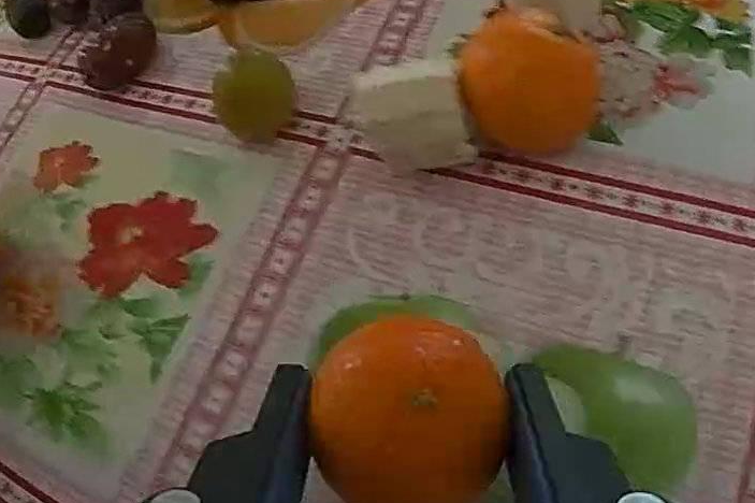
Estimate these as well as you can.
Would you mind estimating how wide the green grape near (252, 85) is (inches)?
0.9 inches
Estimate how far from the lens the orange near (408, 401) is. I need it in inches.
3.9 inches
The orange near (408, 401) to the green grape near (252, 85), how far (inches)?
3.9 inches
